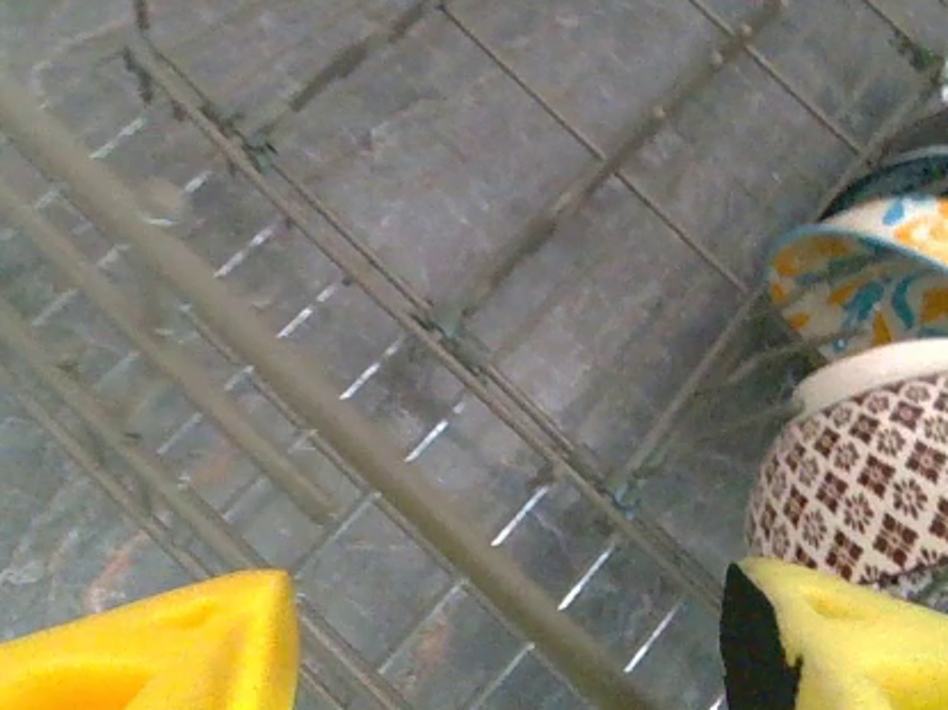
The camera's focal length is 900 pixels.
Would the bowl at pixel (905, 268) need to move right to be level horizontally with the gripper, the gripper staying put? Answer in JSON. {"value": false}
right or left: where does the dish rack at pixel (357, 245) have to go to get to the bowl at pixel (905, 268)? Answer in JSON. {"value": "right"}
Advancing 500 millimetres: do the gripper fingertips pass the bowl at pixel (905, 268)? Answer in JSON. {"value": true}
